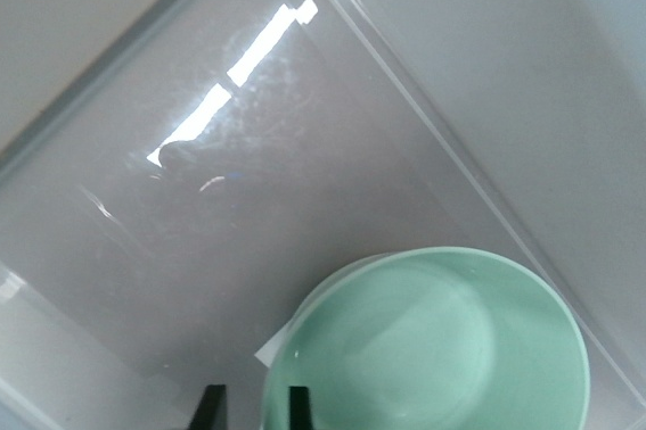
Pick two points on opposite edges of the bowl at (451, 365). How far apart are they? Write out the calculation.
Actual size ≈ 11.3 cm
Opposite edges: (272, 363), (589, 389)
Apparent size = √((589 - 272)² + (389 - 363)²) = 318 px
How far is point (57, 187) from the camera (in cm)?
17.2
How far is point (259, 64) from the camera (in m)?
0.170
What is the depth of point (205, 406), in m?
0.144
